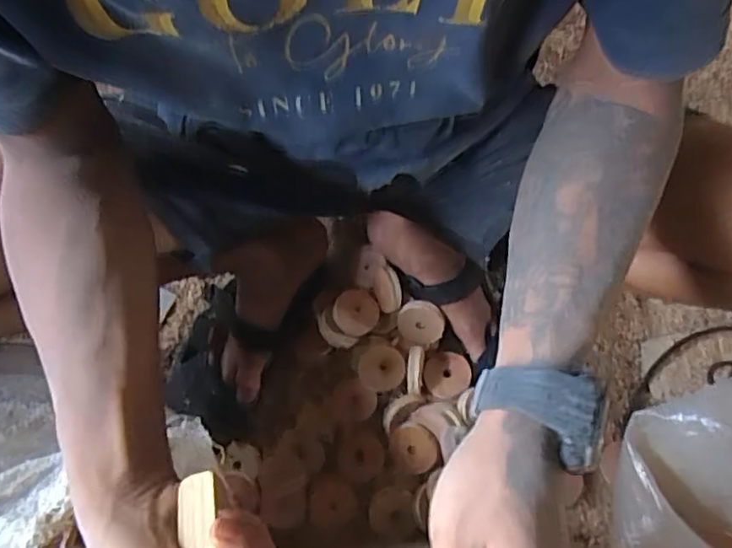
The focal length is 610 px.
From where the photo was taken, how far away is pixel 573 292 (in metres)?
0.319

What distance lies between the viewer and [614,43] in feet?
1.071

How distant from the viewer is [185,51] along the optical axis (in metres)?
0.329

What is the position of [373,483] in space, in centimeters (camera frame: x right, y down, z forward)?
(0.8, 22.4, 65.5)

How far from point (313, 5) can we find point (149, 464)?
255mm

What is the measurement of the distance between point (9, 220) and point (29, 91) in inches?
3.68

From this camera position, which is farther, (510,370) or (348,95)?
(348,95)

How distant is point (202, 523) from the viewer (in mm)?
307

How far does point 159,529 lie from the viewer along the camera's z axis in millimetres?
304

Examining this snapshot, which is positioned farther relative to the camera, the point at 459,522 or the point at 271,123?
the point at 271,123

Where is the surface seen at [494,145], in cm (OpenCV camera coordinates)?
(11.0, -11.0, 52.8)

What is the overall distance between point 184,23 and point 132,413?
0.686 ft

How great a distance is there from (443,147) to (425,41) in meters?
0.165

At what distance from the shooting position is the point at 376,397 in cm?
68.7

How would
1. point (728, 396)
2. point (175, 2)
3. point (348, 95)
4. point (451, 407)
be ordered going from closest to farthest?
point (175, 2)
point (348, 95)
point (728, 396)
point (451, 407)

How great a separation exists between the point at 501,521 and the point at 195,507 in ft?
0.498

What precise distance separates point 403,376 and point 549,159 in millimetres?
372

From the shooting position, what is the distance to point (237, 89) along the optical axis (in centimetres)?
36.8

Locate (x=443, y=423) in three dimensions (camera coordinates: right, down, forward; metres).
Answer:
(0.081, 0.156, 0.643)

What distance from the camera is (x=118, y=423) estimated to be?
333 millimetres

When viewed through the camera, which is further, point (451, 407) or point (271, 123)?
point (451, 407)

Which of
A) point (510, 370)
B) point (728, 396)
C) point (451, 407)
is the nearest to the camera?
point (510, 370)

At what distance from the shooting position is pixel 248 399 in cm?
69.1
